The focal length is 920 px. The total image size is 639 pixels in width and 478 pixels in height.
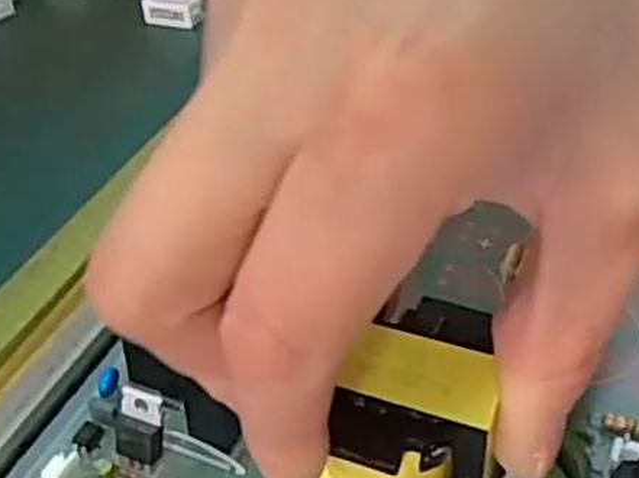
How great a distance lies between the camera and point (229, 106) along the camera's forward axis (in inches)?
4.97

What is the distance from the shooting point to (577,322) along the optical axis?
14.9 centimetres

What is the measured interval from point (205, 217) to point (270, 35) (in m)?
0.027

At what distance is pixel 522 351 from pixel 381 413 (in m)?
0.027

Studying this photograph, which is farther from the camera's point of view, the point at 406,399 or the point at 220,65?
the point at 406,399

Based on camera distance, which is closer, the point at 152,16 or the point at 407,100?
the point at 407,100

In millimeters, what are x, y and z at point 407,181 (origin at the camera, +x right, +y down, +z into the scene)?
(11, -7, 116)

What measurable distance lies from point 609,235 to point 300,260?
5.1cm

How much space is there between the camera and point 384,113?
4.45 inches

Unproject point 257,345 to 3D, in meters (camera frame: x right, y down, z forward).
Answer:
(-0.009, 0.015, 0.132)

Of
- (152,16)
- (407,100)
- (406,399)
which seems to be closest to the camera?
(407,100)

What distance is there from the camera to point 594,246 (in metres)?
0.143

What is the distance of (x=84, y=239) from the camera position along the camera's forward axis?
237mm

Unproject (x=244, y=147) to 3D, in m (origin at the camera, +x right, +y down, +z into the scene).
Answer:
(-0.010, -0.013, 0.126)

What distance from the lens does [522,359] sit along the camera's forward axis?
6.05 inches

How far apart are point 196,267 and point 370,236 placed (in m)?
0.028

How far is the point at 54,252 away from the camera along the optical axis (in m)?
0.241

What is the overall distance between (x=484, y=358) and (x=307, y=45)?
0.232 ft

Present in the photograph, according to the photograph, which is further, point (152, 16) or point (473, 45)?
point (152, 16)

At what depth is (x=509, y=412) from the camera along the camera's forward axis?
158mm

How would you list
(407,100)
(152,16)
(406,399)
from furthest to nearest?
(152,16), (406,399), (407,100)

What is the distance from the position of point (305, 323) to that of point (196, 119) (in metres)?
0.033

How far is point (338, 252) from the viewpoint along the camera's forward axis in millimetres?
121
